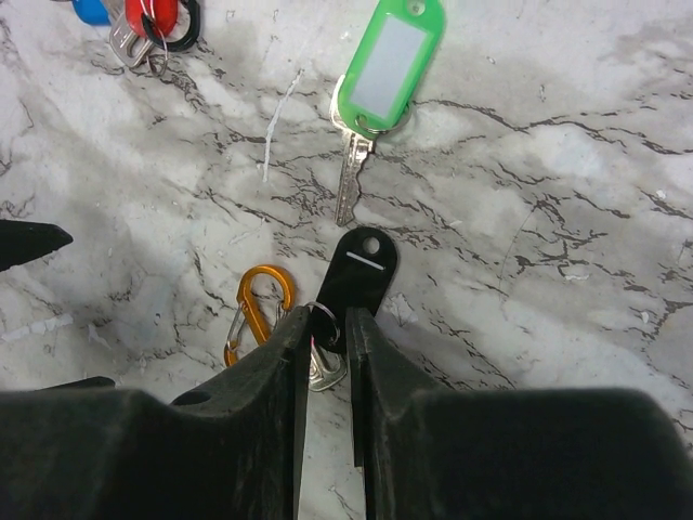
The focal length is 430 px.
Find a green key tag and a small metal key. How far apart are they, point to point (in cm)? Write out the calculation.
Green key tag: pixel (397, 43), depth: about 13.6 cm
Small metal key: pixel (357, 145), depth: about 14.8 cm
Offset across the image: about 3.2 cm
Depth offset = 14.8 - 13.6 = 1.2 cm
Total distance = sqrt(offset across the image^2 + depth offset^2) = sqrt(3.2^2 + 1.2^2) = 3.4 cm
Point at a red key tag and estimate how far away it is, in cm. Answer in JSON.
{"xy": [165, 16], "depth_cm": 16.9}
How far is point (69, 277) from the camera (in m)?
0.214
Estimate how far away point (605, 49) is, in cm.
12.0
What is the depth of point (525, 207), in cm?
13.2
